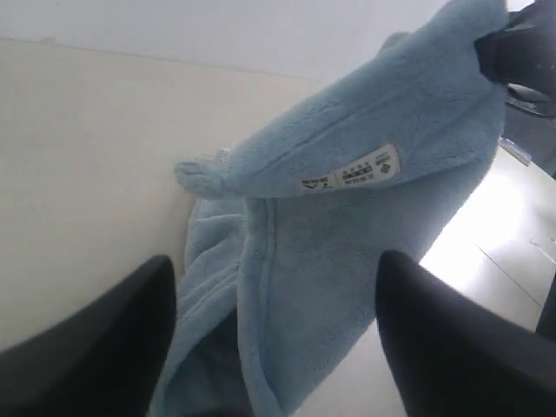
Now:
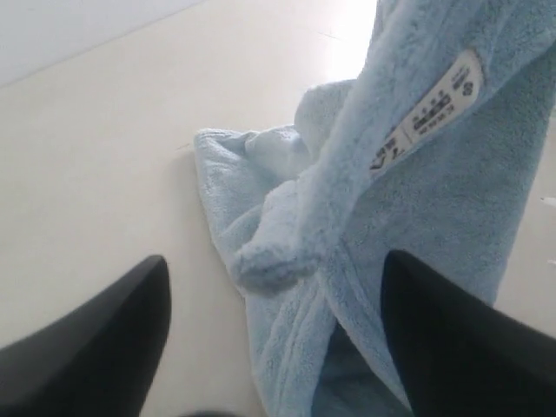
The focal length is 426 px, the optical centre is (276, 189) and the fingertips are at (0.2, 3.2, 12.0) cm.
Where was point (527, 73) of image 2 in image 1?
[432, 179]
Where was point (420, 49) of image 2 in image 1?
[335, 109]
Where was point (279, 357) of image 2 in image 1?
[188, 307]
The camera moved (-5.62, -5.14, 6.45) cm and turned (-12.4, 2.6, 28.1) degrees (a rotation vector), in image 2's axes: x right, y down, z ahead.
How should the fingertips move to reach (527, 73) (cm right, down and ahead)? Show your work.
Match in image 1: (432, 179)
Lens distortion: small
Corrected for the turn = (432, 179) rotated by (12.4, -2.6, -28.1) degrees = (371, 18)
Shift in x = 371 − 527 = -156 px
Pixels from centre = 371 − 276 = 95 px
Depth = (focal length × move right − pixels from centre × move ahead) / shift = (426 × (-5.62) − 95 × 6.45) / (-156) = (-2394.12 − 612.75) / (-156) = -3006.87 / (-156) = 19.3 cm
Right of the camera ≈ 11.3 cm
Down from the camera ≈ -5.1 cm
From the fingertips = (right, down, depth) − fingertips = (11.3, -5.1, 19.3) − (0.2, 3.2, 12.0) = (11.1, -8.3, 7.3) cm
Would closing now pinch that exact spot? no
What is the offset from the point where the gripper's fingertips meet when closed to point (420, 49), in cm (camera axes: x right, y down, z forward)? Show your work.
Match in image 1: (335, 109)
Lens distortion: small
Corrected for the turn = (335, 109) rotated by (12.4, -2.6, -28.1) degrees = (249, -3)
Shift in x = 249 − 420 = -171 px
Pixels from centre = 249 − 276 = -27 px
Depth = (focal length × move right − pixels from centre × move ahead) / shift = (426 × (-5.62) − (-27) × 6.45) / (-171) = (-2394.12 − (-174.15)) / (-171) = -2219.97 / (-171) = 13.0 cm
Right of the camera = (x − centre x) × depth / focal length = (420 − 276) × 13.0 / 426 = 4.4 cm
Down from the camera = (y − centre y) × depth / focal length = (49 − 189) × 13.0 / 426 = -4.3 cm
From the fingertips = (right, down, depth) − fingertips = (4.4, -4.3, 13.0) − (0.2, 3.2, 12.0) = (4.2, -7.5, 1.0) cm
Would closing now pinch that exact spot? no
